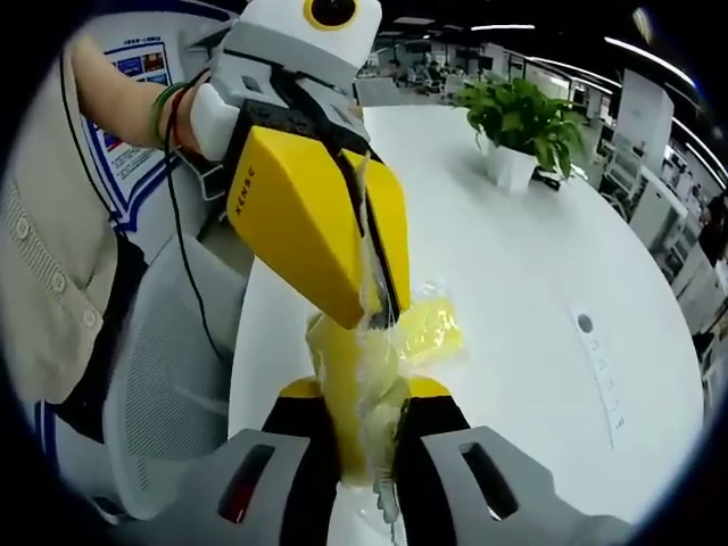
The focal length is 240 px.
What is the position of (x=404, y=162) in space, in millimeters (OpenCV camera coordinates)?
(125, -343, 707)

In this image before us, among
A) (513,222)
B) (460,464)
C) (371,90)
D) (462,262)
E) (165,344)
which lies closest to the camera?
(460,464)

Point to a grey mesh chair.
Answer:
[159,375]

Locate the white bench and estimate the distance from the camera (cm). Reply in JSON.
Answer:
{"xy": [512, 273], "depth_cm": 38.3}

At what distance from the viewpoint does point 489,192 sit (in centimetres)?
56.4

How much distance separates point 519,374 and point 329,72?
388 mm

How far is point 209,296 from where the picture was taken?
1.099ft

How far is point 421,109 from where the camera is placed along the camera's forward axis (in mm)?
1310

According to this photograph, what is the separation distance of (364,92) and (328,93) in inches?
114.84

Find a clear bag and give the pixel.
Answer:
[421, 330]

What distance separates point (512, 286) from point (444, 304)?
0.528 ft

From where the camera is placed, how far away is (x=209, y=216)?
6.149 ft

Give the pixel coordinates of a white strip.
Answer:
(604,370)

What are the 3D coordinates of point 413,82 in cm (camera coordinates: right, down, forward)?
(113.4, -441.0, 431.6)

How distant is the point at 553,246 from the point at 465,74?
5.533m

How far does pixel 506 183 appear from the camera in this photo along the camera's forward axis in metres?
0.553

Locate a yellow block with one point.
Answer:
(348,397)

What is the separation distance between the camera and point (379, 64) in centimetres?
414.4

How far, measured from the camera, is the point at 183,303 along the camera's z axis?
0.279m

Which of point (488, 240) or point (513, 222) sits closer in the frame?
point (488, 240)

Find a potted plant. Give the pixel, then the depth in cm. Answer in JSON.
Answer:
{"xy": [519, 132], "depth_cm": 41.6}

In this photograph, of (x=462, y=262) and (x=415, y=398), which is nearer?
(x=415, y=398)

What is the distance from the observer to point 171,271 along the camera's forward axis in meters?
0.272
